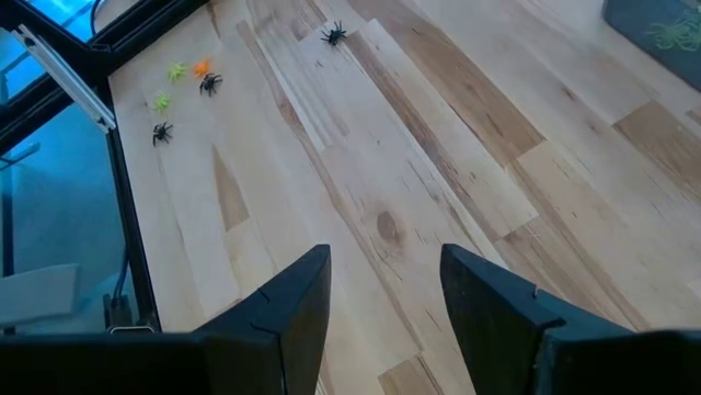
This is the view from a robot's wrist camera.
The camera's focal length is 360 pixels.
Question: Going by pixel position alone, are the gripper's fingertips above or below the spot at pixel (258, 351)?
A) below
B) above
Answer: B

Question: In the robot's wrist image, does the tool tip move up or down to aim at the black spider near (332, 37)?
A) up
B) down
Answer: A

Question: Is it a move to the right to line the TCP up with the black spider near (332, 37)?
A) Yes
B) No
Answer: B

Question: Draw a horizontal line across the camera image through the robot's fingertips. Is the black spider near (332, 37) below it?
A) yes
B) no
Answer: B

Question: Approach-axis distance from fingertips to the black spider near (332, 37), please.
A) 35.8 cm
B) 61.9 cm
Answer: A

